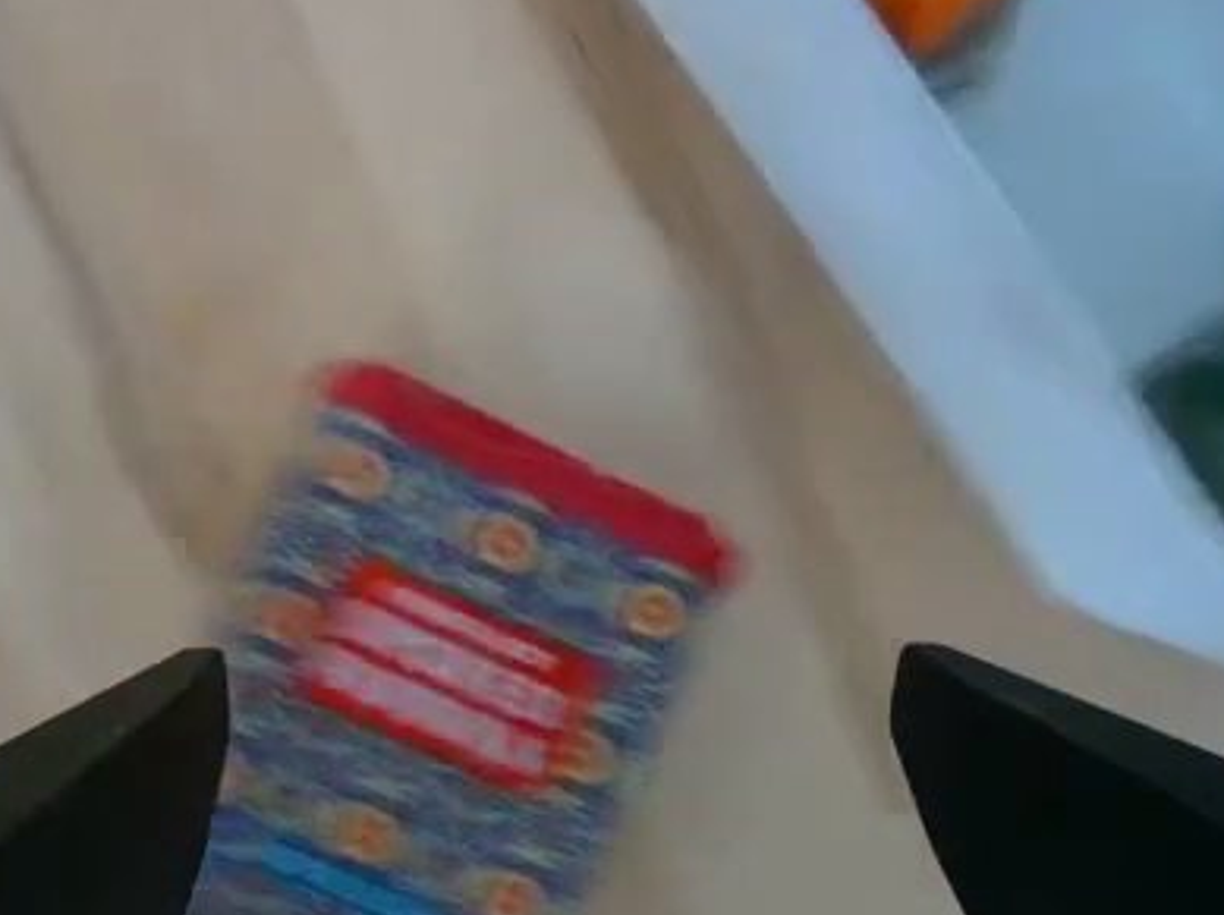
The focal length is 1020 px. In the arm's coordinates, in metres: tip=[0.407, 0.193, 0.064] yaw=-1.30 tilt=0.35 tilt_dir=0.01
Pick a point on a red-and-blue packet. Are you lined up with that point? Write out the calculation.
Red-and-blue packet: at (460, 699)
Going straight down, the gripper lands at: (527, 648)
Gap right in the image ≈ -0.009 m
Gap up in the image ≈ -0.007 m
Image right, in the arm's axes = (cos(yaw), sin(yaw)) = (cos(-1.30), sin(-1.30)) = (0.267, -0.964)
Image up, in the arm's axes = (-sin(yaw), cos(yaw)) = (0.964, 0.267)
Move = gap right · image right + gap up · image up = -0.009 · (0.267, -0.964) + (-0.007) · (0.964, 0.267) = (-0.009, 0.007) m
Goal = tip + move = (0.407, 0.193) + (-0.009, 0.007) = (0.398, 0.200) m
Distance to move = √((-0.009)² + 0.007²) = 0.011 m
Lined up (within 0.02 m)? 0.011 < 0.02, so yes
